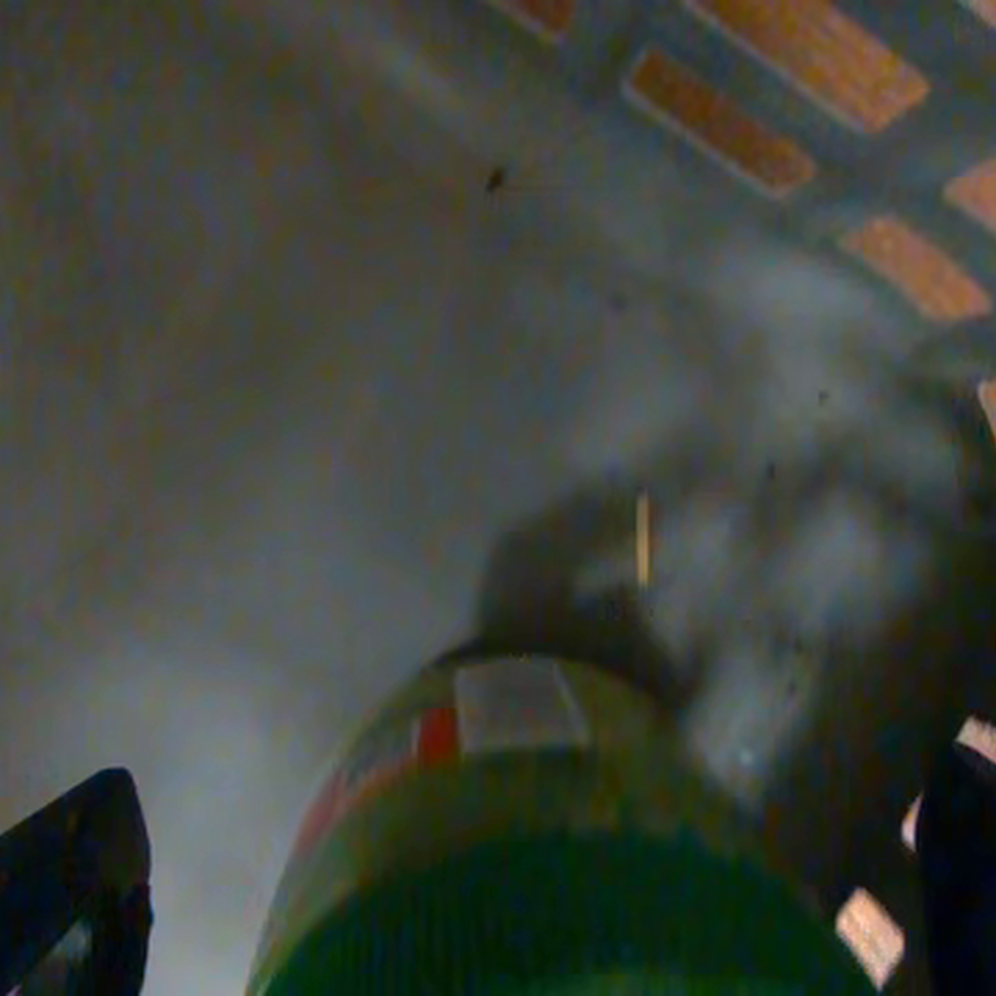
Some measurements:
Centering the tool tip on the green lid at column 549, row 914 calls for a sideways translation of 4 mm right.
